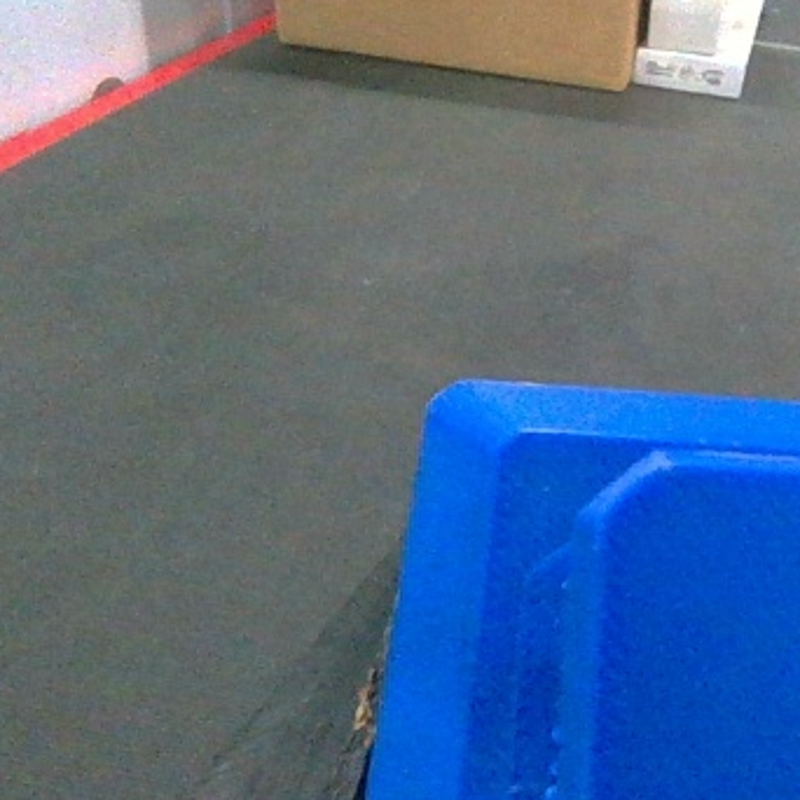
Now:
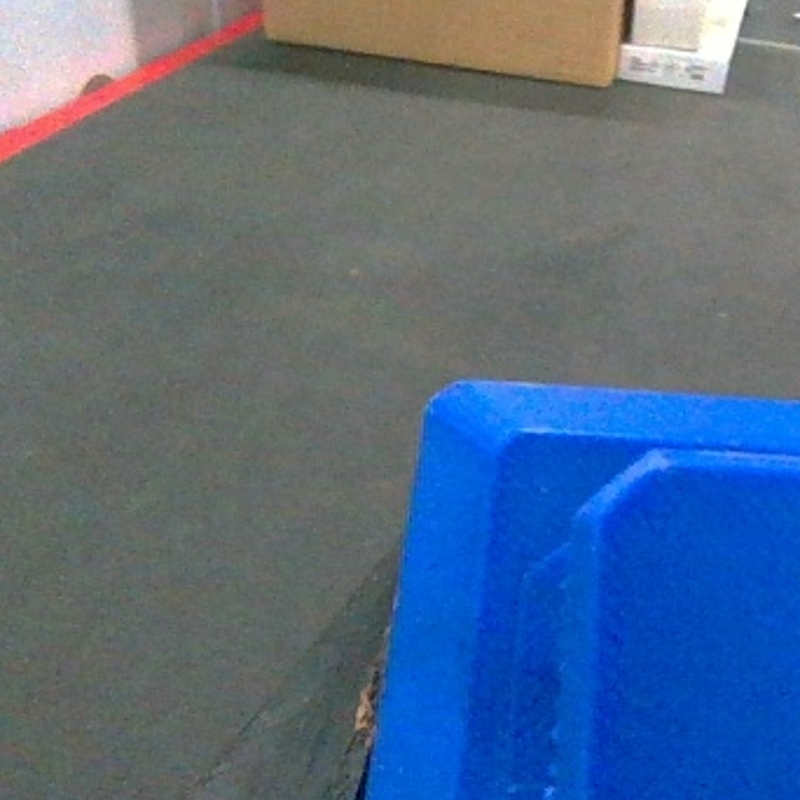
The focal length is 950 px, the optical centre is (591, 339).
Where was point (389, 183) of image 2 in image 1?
[402, 190]
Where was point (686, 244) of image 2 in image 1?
[704, 253]
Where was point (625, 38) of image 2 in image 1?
[642, 42]
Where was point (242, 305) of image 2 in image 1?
[251, 315]
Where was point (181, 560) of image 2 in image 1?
[186, 583]
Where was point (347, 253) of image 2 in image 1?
[359, 262]
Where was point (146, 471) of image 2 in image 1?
[152, 489]
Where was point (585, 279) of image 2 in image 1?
[602, 290]
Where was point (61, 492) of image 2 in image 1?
[65, 511]
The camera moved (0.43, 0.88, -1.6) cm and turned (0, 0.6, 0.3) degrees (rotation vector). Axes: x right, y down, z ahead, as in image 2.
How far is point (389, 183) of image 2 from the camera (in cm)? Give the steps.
Match in image 1: (402, 190)
Lens distortion: small
With the camera's turn undone = (402, 190) rotated by (0, -0.6, -0.3) degrees = (391, 191)
Shift in y = 191 - 183 = 8 px, too small to triangulate
Depth ≈ 88.8 cm
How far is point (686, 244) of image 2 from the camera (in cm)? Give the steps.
Match in image 1: (704, 253)
Lens distortion: small
With the camera's turn undone = (704, 253) rotated by (0, -0.6, -0.3) degrees = (693, 253)
Shift in y = 253 - 244 = 9 px, too small to triangulate
Depth ≈ 83.3 cm
